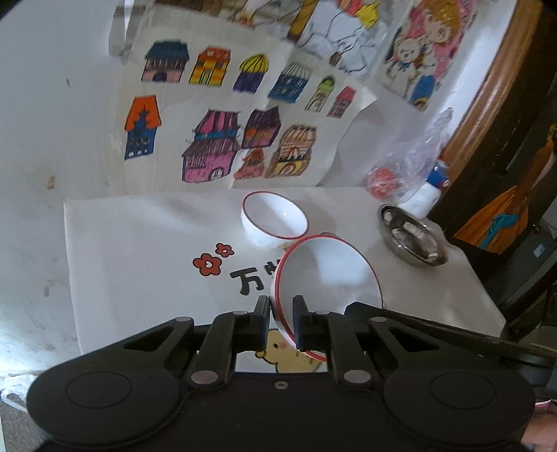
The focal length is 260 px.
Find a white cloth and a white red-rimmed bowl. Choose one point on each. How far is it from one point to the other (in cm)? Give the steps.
White cloth: pixel (132, 248), depth: about 24.9 cm
White red-rimmed bowl: pixel (273, 222), depth: about 35.8 cm
Gap in the image plane: about 15.4 cm
Depth gap = 35.8 - 24.9 = 10.9 cm
Distance = sqrt(gap in the image plane^2 + depth gap^2) = sqrt(15.4^2 + 10.9^2) = 18.9 cm
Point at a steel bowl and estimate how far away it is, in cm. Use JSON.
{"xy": [420, 245], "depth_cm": 48.3}
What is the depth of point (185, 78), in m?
0.235
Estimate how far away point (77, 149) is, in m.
0.215
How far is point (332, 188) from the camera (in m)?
0.538
